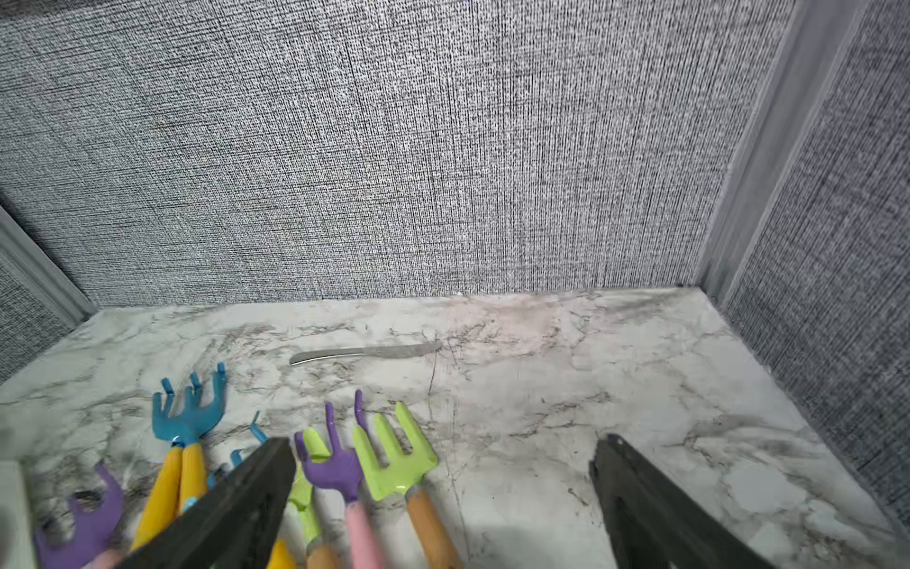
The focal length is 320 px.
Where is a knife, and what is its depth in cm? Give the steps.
Position in the image: (393, 352)
Opposite edges: (290, 358), (439, 348)
Span in the image = √((439 − 290)² + (358 − 348)²) = 149 px
Physical span ≈ 22.7 cm
Depth = focal length × physical span / span in the image = 320 × 22.7 / 149 = 48.8 cm
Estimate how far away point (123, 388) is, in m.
0.489
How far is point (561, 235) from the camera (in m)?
0.493
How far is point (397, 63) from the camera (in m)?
0.398
